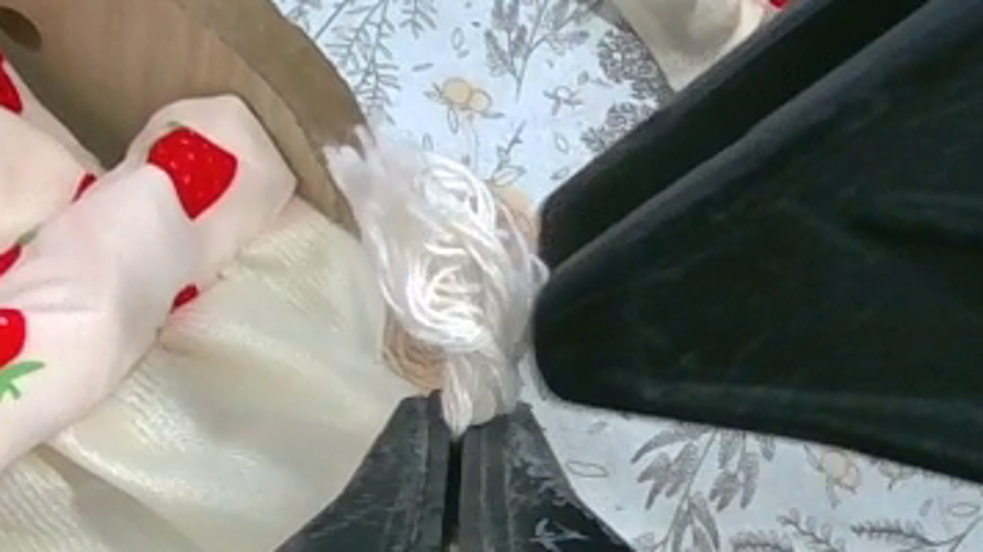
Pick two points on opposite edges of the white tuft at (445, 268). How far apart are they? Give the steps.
Real size ≈ 1.6 cm
Edge pixels: (383, 296), (526, 232)
Size in pixels = √((526 - 383)² + (296 - 232)²) = 157 px
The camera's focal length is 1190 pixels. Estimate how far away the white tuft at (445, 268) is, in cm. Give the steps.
Distance from the camera = focal length × real size / size in pixels = 1190 × 1.6 / 157 = 12.1 cm
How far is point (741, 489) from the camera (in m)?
0.348
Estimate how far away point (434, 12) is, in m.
0.401
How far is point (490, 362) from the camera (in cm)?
12.6
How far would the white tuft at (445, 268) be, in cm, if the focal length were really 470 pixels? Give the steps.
Distance from the camera = focal length × real size / size in pixels = 470 × 1.6 / 157 = 4.8 cm
